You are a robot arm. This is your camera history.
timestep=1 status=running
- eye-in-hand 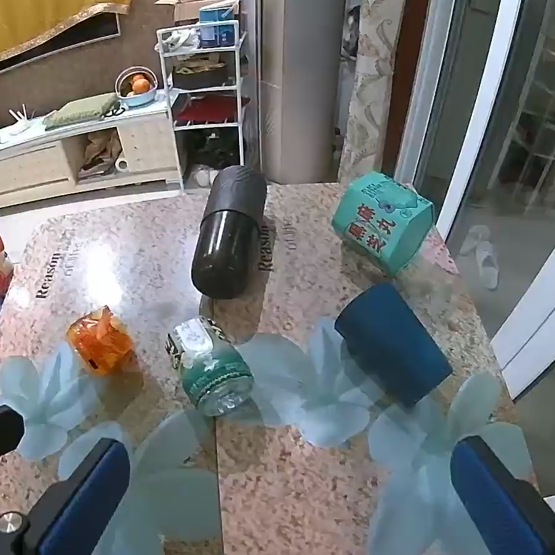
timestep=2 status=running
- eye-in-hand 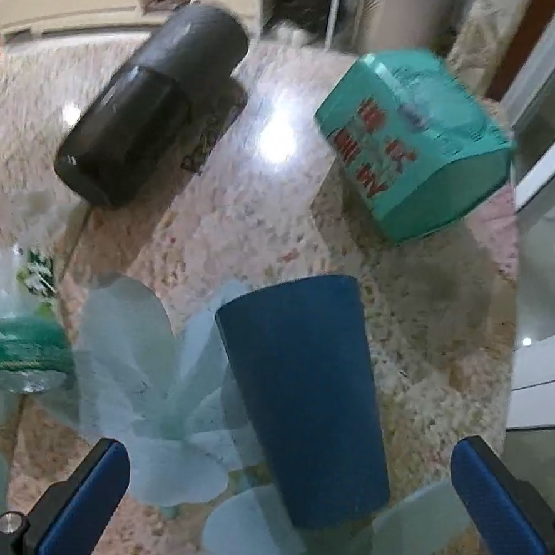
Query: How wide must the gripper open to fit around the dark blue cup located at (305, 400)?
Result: 0.06 m
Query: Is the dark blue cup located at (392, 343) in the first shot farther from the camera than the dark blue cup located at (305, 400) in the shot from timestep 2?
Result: Yes
